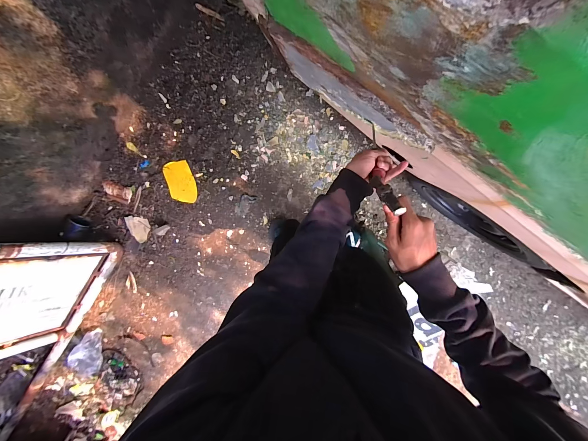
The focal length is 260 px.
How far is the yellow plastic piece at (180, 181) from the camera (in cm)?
134.6
